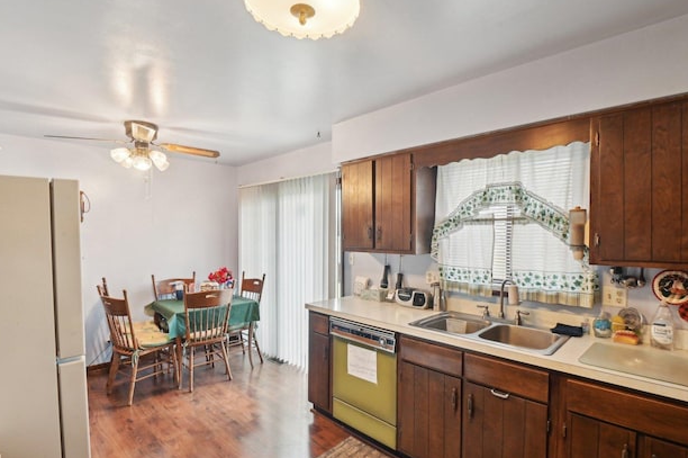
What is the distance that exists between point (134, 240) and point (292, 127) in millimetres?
2451

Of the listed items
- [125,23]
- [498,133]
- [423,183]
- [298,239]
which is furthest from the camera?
[298,239]

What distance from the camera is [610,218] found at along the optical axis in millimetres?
1794

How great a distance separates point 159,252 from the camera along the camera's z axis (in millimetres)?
4439

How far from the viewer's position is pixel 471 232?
2.59 m

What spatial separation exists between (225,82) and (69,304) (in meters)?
1.59

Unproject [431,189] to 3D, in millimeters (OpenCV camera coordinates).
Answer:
(680, -307, 2764)

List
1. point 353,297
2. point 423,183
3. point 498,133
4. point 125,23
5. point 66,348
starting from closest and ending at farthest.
1. point 66,348
2. point 125,23
3. point 498,133
4. point 423,183
5. point 353,297

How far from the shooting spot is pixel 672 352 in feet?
5.70

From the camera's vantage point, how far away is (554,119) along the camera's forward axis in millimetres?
1955

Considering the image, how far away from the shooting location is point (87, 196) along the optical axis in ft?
12.7

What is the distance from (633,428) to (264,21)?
2.07 metres

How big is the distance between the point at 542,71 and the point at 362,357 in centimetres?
212

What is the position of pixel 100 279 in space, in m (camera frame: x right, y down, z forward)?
(-2.68, 0.56, 3.98)

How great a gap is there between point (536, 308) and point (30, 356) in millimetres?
2534

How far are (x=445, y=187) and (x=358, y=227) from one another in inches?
31.2

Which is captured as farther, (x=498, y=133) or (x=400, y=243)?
(x=400, y=243)

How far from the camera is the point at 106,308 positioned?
324cm

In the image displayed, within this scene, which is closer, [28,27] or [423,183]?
[28,27]

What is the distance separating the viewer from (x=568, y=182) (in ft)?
6.88

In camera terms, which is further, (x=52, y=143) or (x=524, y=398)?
(x=52, y=143)

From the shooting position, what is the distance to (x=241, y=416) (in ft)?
9.72

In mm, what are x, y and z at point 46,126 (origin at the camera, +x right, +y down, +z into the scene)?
(-2634, -908, 3203)
